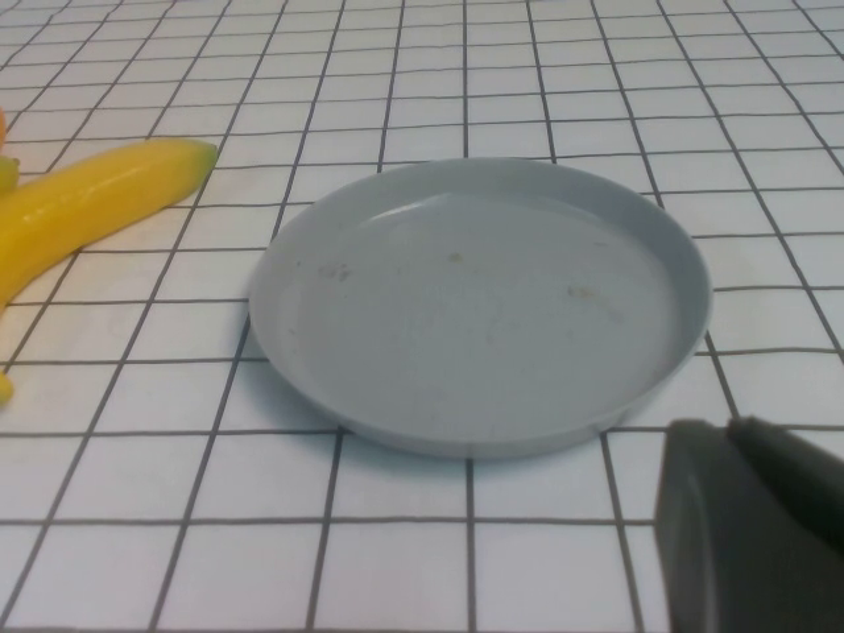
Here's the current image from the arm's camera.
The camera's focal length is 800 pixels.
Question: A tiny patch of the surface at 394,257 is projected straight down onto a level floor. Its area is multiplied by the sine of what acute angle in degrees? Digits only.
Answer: 89

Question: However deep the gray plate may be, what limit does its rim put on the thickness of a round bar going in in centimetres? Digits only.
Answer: 18.2

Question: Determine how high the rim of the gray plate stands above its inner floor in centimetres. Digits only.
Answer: 1.6

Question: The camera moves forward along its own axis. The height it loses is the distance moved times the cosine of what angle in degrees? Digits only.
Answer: 50

